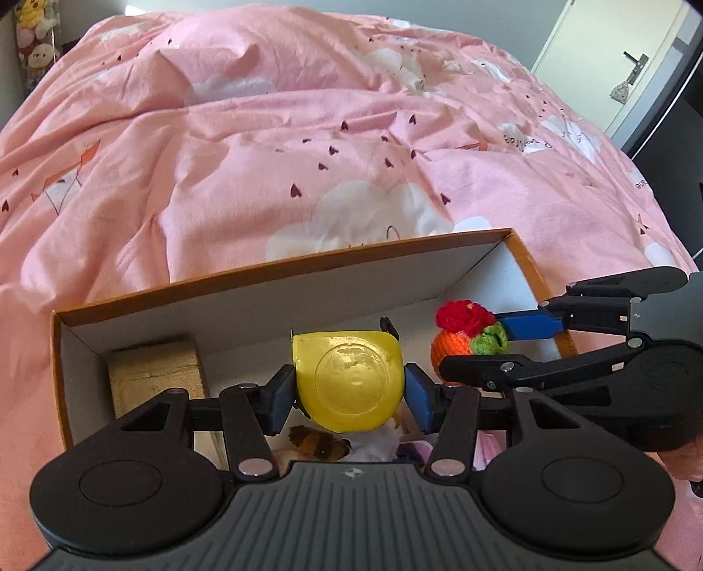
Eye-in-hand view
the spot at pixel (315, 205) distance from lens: 28.5 cm
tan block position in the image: (154, 374)
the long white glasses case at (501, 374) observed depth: not in view
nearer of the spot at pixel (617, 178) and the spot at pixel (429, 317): the spot at pixel (429, 317)
